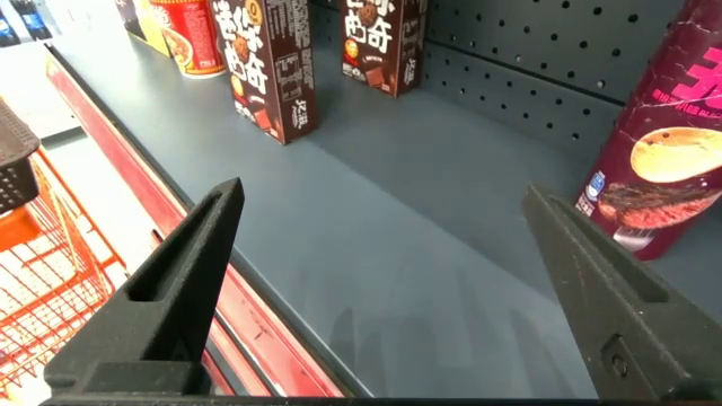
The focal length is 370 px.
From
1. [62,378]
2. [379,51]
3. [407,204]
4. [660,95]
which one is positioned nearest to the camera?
[62,378]

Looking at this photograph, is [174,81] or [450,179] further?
[174,81]

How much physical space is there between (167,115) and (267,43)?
0.148m

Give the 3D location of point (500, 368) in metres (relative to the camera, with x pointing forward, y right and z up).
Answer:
(0.201, 0.075, -0.090)

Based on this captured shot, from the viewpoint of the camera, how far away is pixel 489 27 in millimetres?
336

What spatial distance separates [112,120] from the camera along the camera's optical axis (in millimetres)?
363

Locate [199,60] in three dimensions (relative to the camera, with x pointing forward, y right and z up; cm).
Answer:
(42.3, -18.5, 16.1)

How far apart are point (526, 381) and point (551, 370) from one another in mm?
16

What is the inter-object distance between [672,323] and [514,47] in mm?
311

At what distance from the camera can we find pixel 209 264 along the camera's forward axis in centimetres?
9.5

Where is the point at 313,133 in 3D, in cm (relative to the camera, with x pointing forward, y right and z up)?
(34.6, -4.5, 6.3)

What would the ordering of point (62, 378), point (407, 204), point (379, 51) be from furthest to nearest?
point (379, 51), point (407, 204), point (62, 378)

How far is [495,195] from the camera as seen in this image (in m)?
0.288

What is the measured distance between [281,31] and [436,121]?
15.8 centimetres

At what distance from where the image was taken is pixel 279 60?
11.67 inches

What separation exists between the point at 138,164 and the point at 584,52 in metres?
0.380

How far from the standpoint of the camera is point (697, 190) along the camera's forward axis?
0.214 m

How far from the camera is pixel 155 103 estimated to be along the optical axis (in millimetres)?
380

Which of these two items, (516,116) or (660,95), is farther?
(516,116)

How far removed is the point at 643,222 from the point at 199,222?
10.49 inches

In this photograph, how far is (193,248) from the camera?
91 millimetres

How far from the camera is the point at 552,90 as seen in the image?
325mm

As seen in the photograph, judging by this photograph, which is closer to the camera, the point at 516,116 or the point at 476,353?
the point at 476,353
